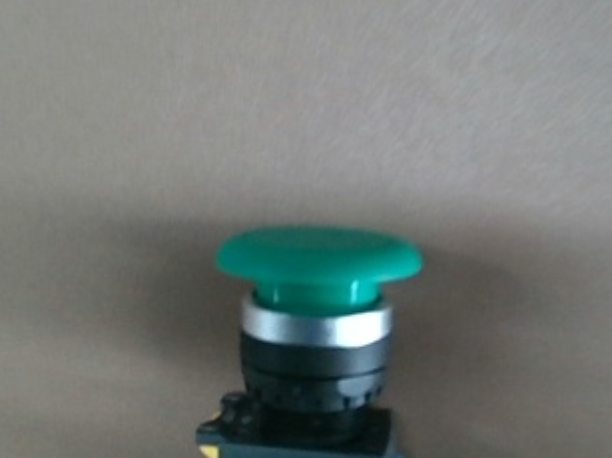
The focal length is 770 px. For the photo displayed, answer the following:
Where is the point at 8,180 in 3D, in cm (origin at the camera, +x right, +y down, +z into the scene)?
(-6.5, -1.1, 17.3)

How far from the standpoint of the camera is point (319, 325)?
134 millimetres

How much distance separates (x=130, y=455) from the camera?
17.3 centimetres

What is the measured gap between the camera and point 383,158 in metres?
0.16

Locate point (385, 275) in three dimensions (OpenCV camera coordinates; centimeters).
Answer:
(1.5, 0.9, 13.9)

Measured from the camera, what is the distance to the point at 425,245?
0.16 meters

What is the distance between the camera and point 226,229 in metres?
0.17

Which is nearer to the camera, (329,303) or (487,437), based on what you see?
(329,303)

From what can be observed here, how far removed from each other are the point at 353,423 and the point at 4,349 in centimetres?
8.4

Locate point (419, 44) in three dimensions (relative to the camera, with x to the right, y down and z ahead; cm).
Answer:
(2.4, -3.8, 16.0)

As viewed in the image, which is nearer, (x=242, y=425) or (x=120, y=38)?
(x=242, y=425)

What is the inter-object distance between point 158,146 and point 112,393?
0.183 feet

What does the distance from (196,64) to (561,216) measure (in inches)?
3.26

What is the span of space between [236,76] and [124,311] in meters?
0.06

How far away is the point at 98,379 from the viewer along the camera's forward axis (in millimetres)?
173

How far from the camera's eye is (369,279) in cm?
13.7

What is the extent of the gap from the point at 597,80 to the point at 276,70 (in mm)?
66

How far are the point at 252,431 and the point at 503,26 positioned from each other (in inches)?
3.72

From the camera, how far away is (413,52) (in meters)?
0.16

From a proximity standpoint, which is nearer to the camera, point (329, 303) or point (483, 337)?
point (329, 303)

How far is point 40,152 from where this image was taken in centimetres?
17.2
